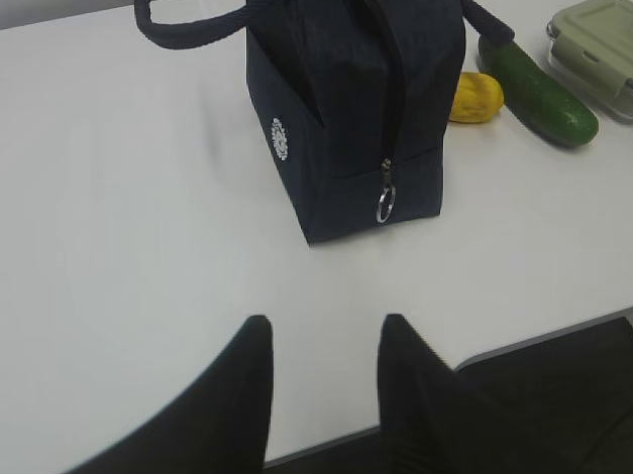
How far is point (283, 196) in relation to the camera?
44.8 cm

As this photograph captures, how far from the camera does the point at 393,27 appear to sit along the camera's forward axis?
296 mm

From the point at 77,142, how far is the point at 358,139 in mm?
324

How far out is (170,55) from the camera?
580mm

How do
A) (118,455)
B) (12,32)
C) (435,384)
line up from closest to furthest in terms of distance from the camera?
(118,455) < (435,384) < (12,32)

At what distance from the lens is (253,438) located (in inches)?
3.69

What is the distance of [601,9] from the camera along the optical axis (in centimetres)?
50.4

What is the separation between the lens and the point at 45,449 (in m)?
0.33

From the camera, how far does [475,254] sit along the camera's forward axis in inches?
15.94

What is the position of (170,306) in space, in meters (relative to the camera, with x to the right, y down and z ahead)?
(-0.114, 0.054, 0.390)

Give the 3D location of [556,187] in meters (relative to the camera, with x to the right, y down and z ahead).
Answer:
(0.213, -0.044, 0.442)

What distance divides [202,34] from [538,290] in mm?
304

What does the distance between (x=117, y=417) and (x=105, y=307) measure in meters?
0.09

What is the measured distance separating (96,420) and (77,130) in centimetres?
30.6

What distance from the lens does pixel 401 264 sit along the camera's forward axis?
40.2 cm

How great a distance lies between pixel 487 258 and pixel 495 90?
0.17 m

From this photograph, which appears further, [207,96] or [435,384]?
[207,96]

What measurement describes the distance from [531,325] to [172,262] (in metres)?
0.28

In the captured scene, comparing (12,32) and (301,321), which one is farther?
(12,32)

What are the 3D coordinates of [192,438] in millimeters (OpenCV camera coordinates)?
(-17, 28, 71)

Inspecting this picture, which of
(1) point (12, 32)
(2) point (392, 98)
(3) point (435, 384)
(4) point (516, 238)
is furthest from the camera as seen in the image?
(1) point (12, 32)

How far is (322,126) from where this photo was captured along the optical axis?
0.32m

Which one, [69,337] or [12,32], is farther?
[12,32]
